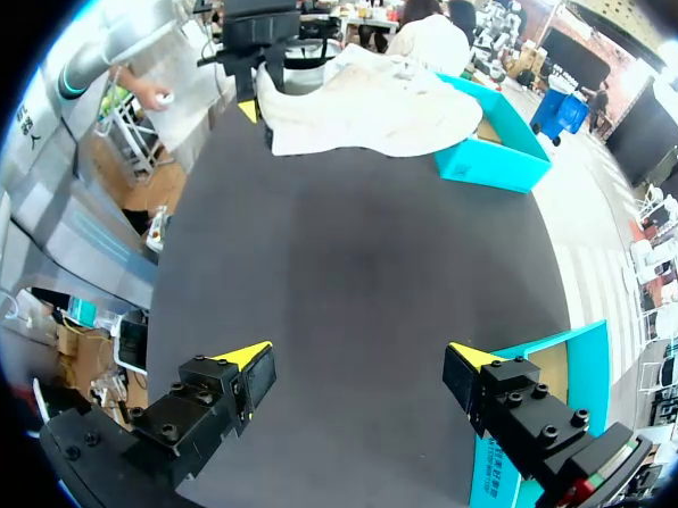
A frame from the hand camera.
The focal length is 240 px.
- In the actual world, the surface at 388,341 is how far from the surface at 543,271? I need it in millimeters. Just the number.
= 436
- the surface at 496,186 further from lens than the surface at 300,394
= Yes
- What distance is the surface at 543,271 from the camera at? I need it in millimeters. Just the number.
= 431
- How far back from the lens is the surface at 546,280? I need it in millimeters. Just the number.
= 422
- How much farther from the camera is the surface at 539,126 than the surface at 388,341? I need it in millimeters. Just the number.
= 1527
